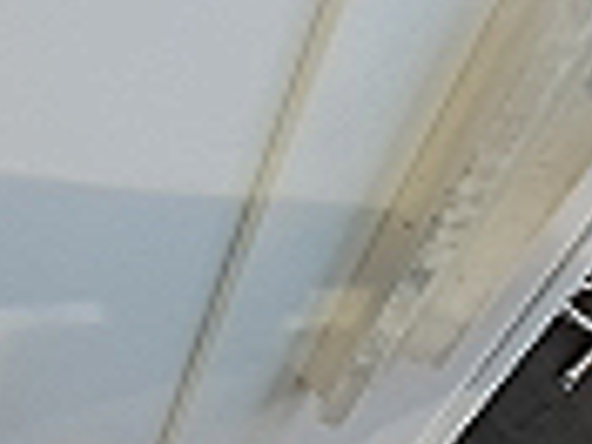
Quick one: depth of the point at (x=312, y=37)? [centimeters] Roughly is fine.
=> ~16 cm
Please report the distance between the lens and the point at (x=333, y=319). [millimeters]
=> ~265 mm
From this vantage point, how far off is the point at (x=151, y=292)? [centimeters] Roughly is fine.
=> ~19 cm
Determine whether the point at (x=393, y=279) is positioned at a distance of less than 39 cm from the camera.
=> Yes
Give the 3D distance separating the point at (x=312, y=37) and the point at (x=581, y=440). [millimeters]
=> ~1840 mm
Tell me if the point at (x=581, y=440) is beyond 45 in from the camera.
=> Yes
